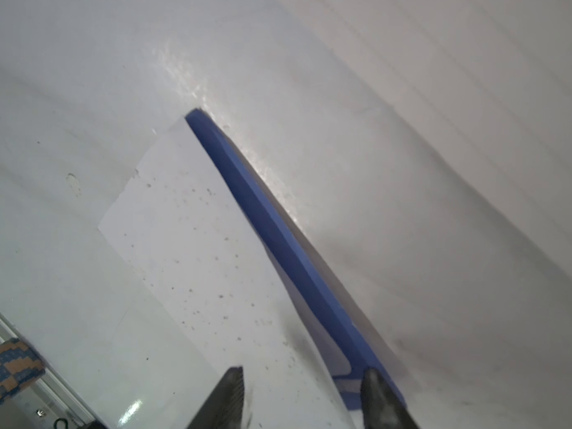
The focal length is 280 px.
Question: What's the straight-line gap from fingertip to the white envelope near 178,230? Measure in centimeters. Round it. Number only.
Answer: 8

